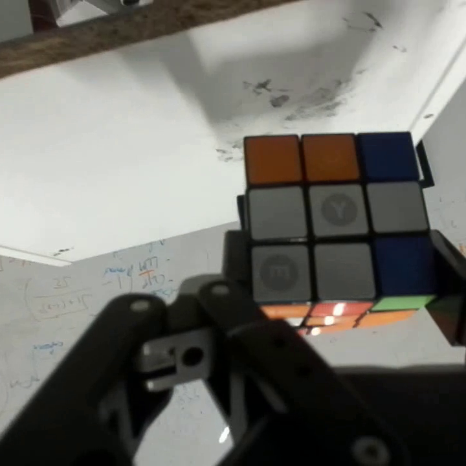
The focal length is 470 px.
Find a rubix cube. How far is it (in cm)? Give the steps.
Pixel: (332, 209)
Edge pixels: (324, 134), (349, 328)
Span in pixels = √((349 − 324)² + (328 − 134)²) = 196 px
Real span ≈ 6.8 cm
Distance from the camera = focal length × real span ÷ span in pixels = 470 × 6.8 ÷ 196 = 16.3 cm
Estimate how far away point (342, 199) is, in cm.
15.5
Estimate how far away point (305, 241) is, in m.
0.149
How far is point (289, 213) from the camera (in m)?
0.152
